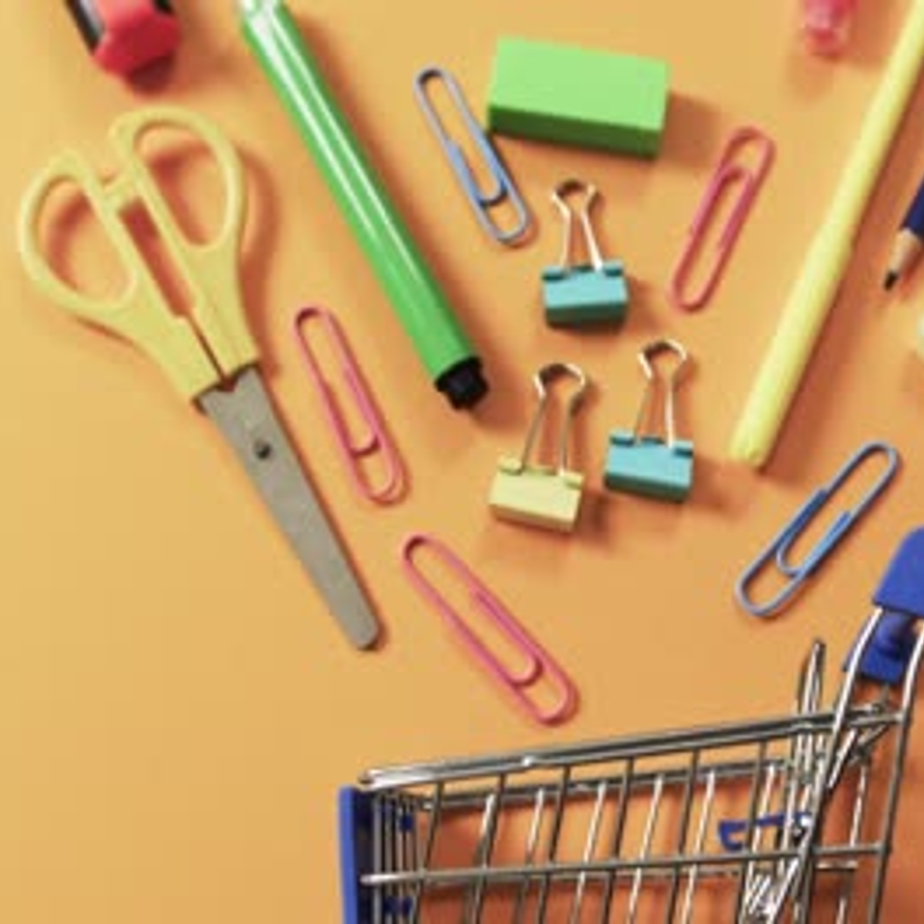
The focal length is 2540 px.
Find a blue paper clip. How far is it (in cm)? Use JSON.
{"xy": [484, 152], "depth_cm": 59.2}
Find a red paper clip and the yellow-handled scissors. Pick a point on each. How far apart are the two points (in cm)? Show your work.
Red paper clip: pixel (358, 404), depth ≈ 57.2 cm
Yellow-handled scissors: pixel (201, 327), depth ≈ 57.1 cm
Offset across the image ≈ 3.9 cm
Depth offset = 57.2 - 57.1 = 0.1 cm
Distance = √(offset across the image² + depth offset²) = √(3.9² + 0.1²) = 3.9 cm
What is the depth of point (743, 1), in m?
0.615
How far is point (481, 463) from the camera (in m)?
0.572
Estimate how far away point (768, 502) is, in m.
0.573
